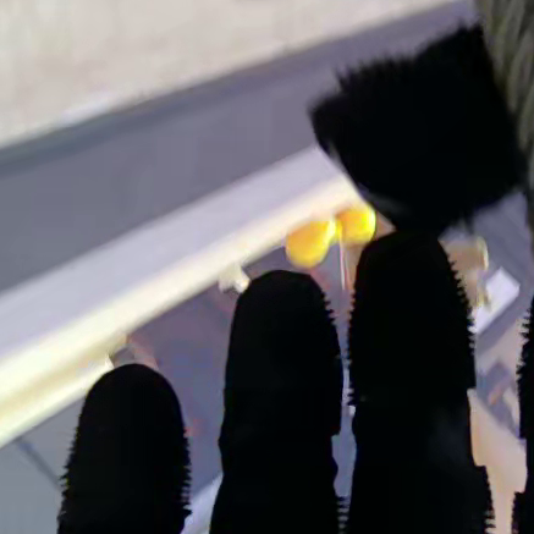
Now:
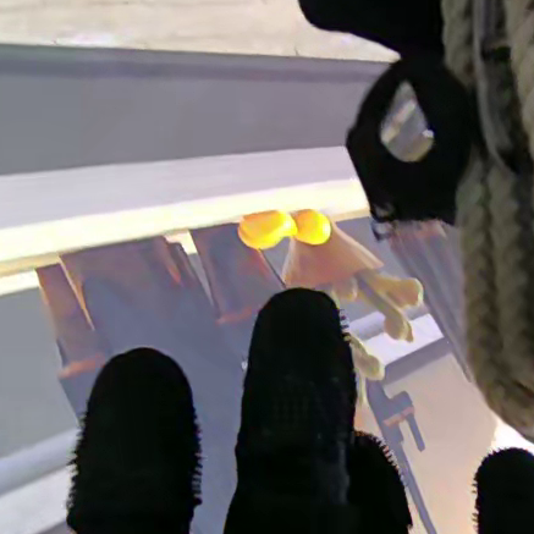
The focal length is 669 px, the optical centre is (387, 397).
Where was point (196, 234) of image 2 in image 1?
[247, 268]
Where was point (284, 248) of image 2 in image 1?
[335, 255]
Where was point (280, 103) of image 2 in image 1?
[287, 103]
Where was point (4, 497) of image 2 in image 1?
out of view
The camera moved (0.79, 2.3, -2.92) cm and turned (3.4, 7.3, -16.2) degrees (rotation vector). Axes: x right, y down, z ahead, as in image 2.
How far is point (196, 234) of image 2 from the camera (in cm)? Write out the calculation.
In image 1: (247, 268)
Lens distortion: small
Without the rotation = (247, 268) rotated by (-3.4, -7.3, 16.2) degrees = (196, 258)
Shift in y = 258 - 234 = 24 px
Pixels from centre = 258 - 397 = -139 px
Depth = (focal length * move down - pixels from centre * move ahead) / shift = (669 * 2.3 - (-139) * (-2.92)) / 24 = (1538.7 - 405.88) / 24 = 1132.82 / 24 = 47.2 cm
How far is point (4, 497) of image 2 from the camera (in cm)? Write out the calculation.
In image 1: out of view, so can't triangulate
Estimated depth ~ 35.4 cm
